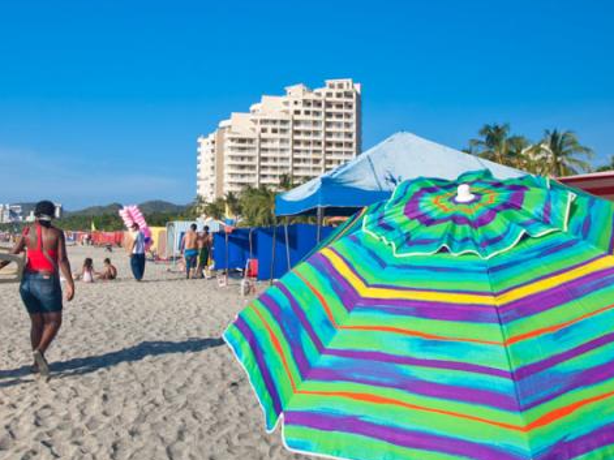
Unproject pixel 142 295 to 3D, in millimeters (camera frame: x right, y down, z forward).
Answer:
(-3687, 1457, 13780)

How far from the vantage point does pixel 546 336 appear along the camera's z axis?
1978 millimetres

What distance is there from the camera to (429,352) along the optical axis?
2.03 meters

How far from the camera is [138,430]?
4767mm

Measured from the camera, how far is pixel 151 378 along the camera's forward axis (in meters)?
6.28

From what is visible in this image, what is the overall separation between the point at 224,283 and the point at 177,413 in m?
10.9

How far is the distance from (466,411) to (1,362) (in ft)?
20.3

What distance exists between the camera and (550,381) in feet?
6.26

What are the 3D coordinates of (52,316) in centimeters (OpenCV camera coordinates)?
(-249, 85, 597)

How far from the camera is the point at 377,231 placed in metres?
2.46

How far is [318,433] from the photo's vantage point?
2.01 metres

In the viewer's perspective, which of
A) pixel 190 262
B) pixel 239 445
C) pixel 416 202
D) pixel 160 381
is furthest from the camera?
pixel 190 262

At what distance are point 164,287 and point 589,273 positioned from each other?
14538mm

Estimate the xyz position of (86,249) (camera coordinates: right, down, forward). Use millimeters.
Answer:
(-20432, 1838, 56324)

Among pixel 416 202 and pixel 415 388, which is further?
pixel 416 202

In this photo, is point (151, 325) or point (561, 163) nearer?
point (151, 325)

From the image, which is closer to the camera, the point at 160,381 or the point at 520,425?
the point at 520,425

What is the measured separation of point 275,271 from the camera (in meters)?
16.4

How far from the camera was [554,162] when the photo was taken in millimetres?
43931

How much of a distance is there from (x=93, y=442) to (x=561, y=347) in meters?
3.61

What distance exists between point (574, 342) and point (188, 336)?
281 inches

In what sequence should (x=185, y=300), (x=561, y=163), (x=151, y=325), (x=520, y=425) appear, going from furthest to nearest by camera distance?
(x=561, y=163), (x=185, y=300), (x=151, y=325), (x=520, y=425)

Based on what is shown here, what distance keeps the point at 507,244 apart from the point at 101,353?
620cm
